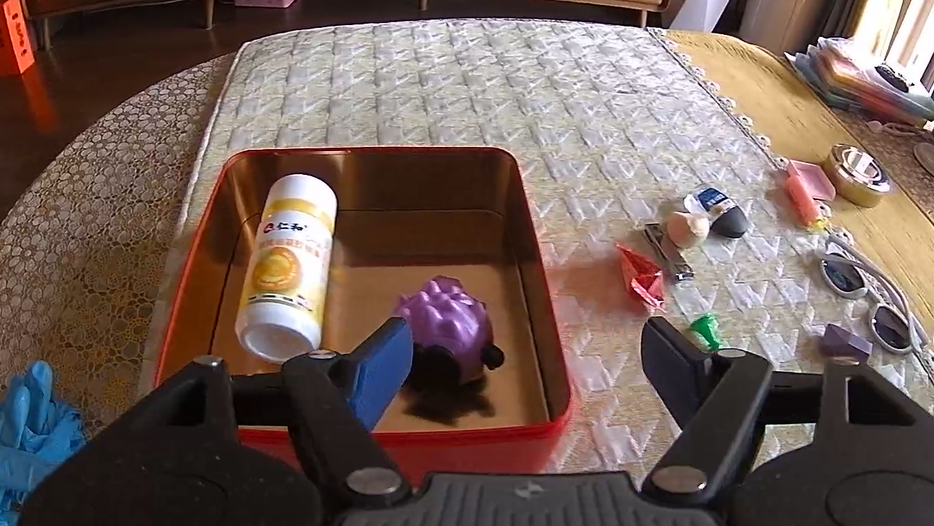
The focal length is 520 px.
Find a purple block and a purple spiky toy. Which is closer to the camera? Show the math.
Purple block: at (840, 343), depth ≈ 29.9 cm
Purple spiky toy: at (449, 324), depth ≈ 23.0 cm
Depths: 23.0 < 29.9
Closer to the camera: purple spiky toy
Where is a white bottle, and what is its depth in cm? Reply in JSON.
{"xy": [280, 318], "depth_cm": 22.1}
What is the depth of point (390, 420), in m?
0.242
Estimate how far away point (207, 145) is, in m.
0.376
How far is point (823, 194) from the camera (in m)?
0.437
